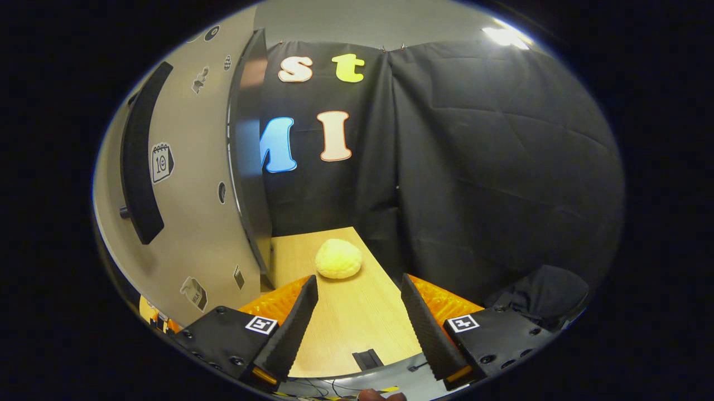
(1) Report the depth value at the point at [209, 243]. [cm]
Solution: The camera is 18.7 cm from the point at [209, 243].
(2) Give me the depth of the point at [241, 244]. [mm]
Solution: 317 mm, roughly.
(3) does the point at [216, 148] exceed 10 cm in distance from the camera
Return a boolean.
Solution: True
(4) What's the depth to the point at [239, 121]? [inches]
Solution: 11.0 in, roughly.
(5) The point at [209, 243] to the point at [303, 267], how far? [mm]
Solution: 456 mm or so.
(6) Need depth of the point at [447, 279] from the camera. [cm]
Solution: It's 72.3 cm away.
